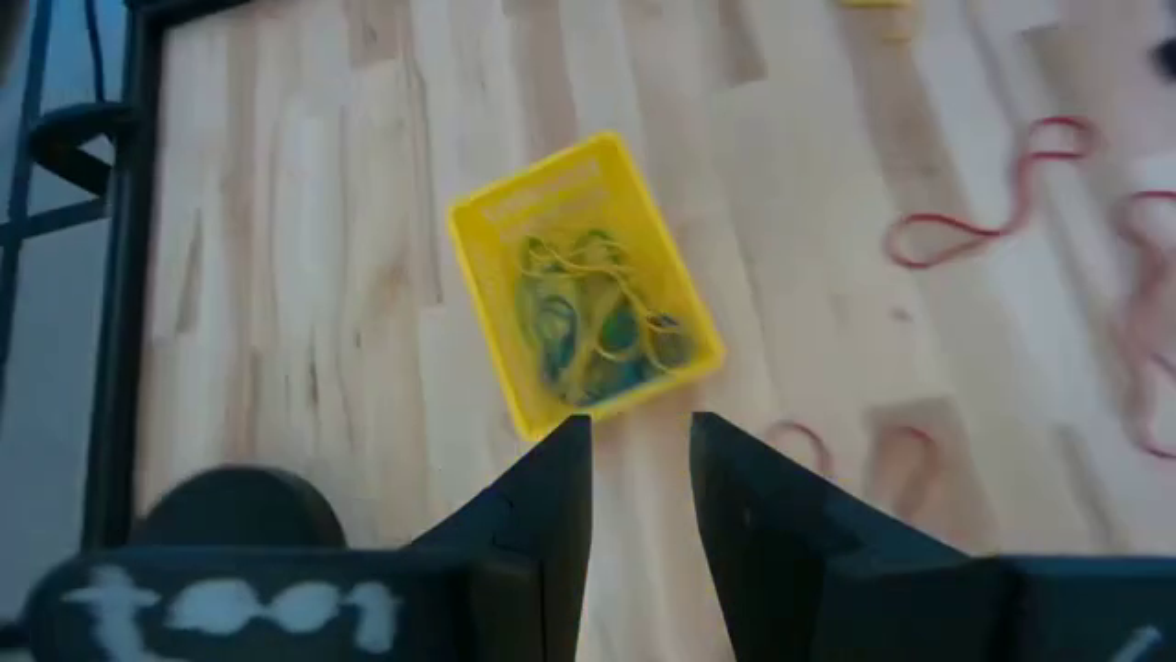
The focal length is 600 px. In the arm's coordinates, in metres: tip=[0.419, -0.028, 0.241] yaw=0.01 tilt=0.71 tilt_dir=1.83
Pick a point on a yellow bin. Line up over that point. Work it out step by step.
Yellow bin: pixel (581, 192)
Spot straight below the gripper: (702, 511)
Offset right in the picture ≈ -0.062 m
Offset up in the picture ≈ 0.194 m
Picture right, in the arm's axes = (cos(yaw), sin(yaw)) = (cos(0.01), sin(0.01)) = (1.000, 0.010)
Picture up, in the arm's axes = (-sin(yaw), cos(yaw)) = (-0.010, 1.000)
Move = offset right × picture right + offset up × picture up = -0.062 × (1.000, 0.010) + 0.194 × (-0.010, 1.000) = (-0.064, 0.193) m
Goal = tip + move = (0.419, -0.028) + (-0.064, 0.193) = (0.355, 0.165) m
Distance to move = √((-0.064)² + 0.193²) = 0.203 m
Lined up before moving (within 0.02 m)? 0.203 ≥ 0.02, so no
